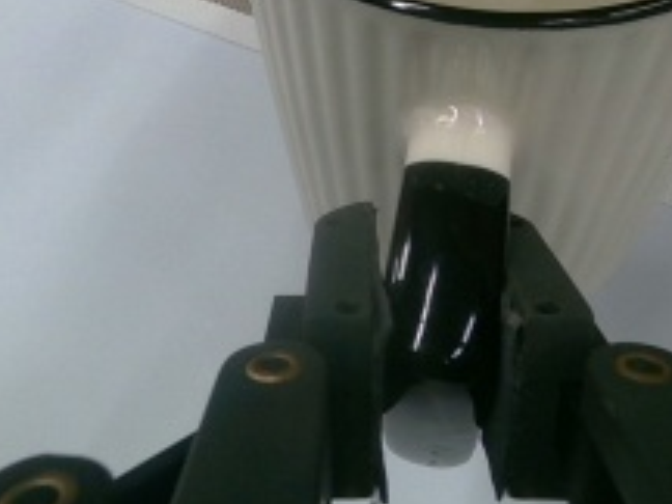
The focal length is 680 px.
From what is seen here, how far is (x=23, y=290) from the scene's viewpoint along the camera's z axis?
0.778ft

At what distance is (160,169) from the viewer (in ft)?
0.818

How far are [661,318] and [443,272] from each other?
0.146 m

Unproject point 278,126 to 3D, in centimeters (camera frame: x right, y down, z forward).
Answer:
(-2.1, -4.7, 24.9)

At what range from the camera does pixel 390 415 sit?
0.278 ft

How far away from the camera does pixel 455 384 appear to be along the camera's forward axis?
80mm

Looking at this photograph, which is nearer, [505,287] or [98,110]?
[505,287]

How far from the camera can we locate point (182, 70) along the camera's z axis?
26.7cm

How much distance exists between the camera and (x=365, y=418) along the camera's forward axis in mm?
74

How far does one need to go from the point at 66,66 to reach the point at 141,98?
4.1cm

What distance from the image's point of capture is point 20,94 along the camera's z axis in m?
0.276

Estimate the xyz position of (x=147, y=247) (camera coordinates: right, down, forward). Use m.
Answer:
(-0.065, -0.002, 0.236)

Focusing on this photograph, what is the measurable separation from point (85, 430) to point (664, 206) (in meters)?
0.195

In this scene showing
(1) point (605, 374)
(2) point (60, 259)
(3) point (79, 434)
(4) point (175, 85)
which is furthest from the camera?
(4) point (175, 85)

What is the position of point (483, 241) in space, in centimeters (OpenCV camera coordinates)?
(1.8, -0.1, 8.2)

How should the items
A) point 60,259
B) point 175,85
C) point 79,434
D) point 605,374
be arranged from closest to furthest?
point 605,374
point 79,434
point 60,259
point 175,85

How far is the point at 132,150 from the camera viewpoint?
25.5cm

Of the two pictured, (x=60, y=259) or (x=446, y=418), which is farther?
(x=60, y=259)

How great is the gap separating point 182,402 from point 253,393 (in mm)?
155

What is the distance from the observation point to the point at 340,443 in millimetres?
75

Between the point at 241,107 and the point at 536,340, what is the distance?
0.202 metres

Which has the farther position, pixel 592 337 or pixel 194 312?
pixel 194 312
